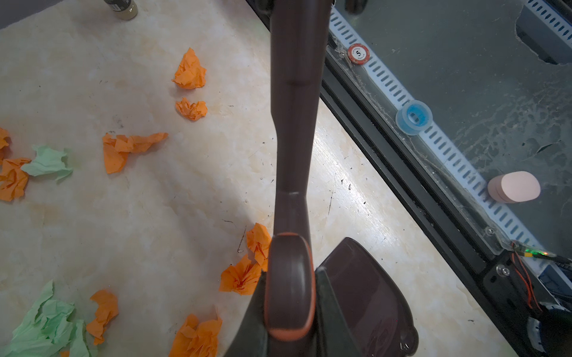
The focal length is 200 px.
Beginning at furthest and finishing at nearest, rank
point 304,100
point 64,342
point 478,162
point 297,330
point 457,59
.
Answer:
point 457,59 > point 478,162 > point 64,342 > point 304,100 > point 297,330

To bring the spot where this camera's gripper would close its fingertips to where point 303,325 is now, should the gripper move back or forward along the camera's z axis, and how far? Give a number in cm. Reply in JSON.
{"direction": "back", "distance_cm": 3.5}

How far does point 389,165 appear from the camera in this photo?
320 millimetres

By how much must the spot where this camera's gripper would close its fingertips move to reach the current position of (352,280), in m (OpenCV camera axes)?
(0.090, 0.092, 0.184)

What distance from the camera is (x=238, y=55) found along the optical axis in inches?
13.83

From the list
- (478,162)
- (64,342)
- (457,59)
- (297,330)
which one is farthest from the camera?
(457,59)

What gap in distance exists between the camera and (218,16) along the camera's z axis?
1.204 feet

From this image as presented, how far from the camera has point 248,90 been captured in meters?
0.337

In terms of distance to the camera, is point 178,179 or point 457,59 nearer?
point 178,179

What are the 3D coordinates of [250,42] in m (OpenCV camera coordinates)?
(-0.068, -0.214, 0.358)

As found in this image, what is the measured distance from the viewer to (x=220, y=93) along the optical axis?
334 millimetres

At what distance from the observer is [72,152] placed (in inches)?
11.90

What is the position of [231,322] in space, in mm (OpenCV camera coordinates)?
(-75, 189, 264)

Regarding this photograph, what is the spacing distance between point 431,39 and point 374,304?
43.5 cm

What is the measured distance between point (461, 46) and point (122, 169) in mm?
613

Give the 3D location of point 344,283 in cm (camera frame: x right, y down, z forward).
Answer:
(7.7, 14.6, 27.6)

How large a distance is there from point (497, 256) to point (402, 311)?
0.547 feet

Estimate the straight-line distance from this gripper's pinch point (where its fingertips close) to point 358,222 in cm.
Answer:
23.1

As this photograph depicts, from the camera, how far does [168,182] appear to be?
0.299m

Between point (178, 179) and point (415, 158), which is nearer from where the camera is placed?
point (178, 179)

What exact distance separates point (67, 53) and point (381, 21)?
55.5 centimetres

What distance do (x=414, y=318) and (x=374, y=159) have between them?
0.706ft

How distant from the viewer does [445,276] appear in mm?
288

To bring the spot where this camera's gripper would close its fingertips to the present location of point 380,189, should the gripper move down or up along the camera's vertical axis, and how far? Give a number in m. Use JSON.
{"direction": "up", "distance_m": 0.023}

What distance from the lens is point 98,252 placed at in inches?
10.81

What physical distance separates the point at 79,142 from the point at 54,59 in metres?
0.155
